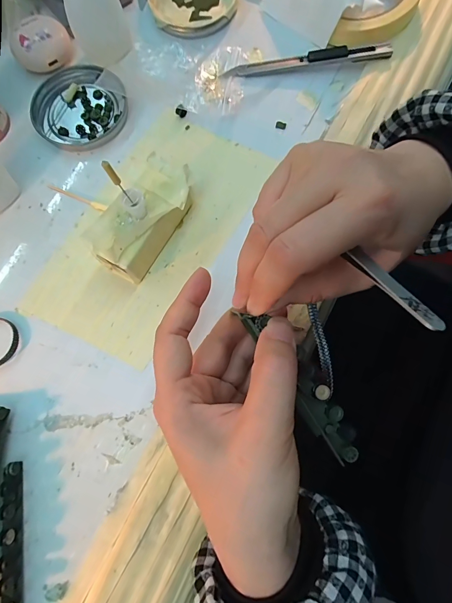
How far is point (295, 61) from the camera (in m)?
0.273
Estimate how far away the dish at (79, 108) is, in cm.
28.0
